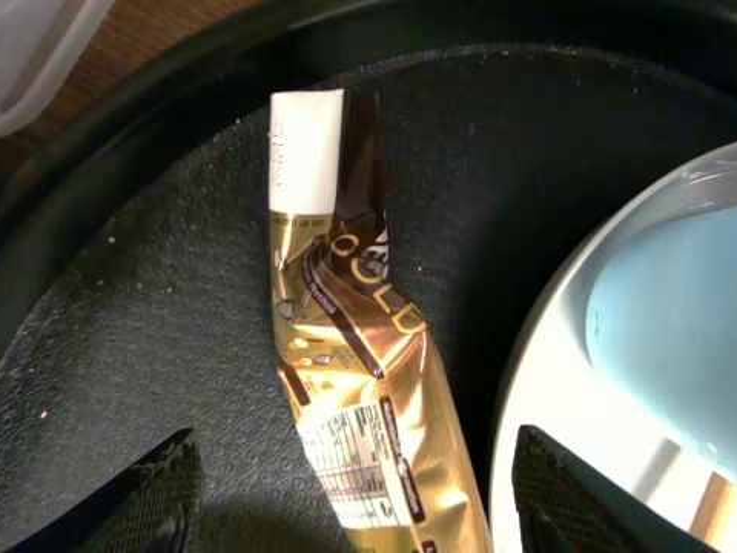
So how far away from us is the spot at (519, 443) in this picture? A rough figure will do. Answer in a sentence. The spot at (519, 443) is at a depth of 93 mm.
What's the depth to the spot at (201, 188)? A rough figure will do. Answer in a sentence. Looking through the camera, the spot at (201, 188) is about 126 mm away.
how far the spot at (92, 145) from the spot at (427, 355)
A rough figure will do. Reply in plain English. Straight-line distance, the spot at (92, 145) to the spot at (427, 355): 88 mm.
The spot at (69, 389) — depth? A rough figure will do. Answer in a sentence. The z-distance from the camera to the spot at (69, 389) is 124 mm.
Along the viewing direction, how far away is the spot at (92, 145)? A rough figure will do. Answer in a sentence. In camera coordinates, the spot at (92, 145) has a depth of 105 mm.
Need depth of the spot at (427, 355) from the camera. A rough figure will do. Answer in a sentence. From the lens, the spot at (427, 355) is about 120 mm away.
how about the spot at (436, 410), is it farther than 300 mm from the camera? No
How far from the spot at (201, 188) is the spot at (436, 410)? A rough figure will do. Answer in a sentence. The spot at (436, 410) and the spot at (201, 188) sit about 80 mm from each other.
